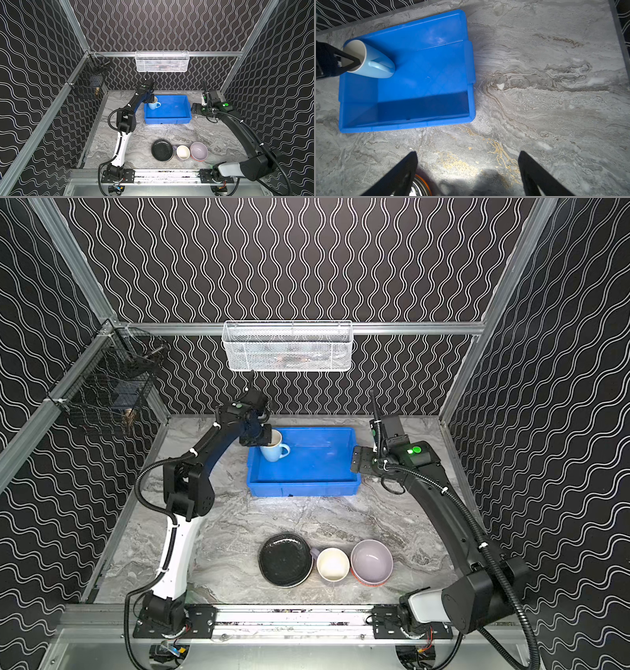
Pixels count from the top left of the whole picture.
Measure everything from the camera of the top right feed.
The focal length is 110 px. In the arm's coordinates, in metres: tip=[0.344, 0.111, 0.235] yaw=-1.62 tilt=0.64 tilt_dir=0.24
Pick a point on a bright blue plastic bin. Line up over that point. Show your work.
Bright blue plastic bin: pixel (404, 124)
Spot straight below the gripper: (482, 126)
Error right in the image ~ -0.173 m
Error up in the image ~ 0.010 m
Image right, in the arm's axes = (cos(yaw), sin(yaw)) = (cos(-1.62), sin(-1.62)) = (-0.049, -0.999)
Image up, in the arm's axes = (-sin(yaw), cos(yaw)) = (0.999, -0.049)
Move = error right * image right + error up * image up = -0.173 * (-0.049, -0.999) + 0.010 * (0.999, -0.049) = (0.018, 0.172) m
Target = tip + move = (0.344, 0.111) + (0.018, 0.172) = (0.362, 0.283) m
Distance to move = sqrt(0.018**2 + 0.172**2) = 0.173 m
Lined up before the move (within 0.02 m)? 0.173 >= 0.02, so no
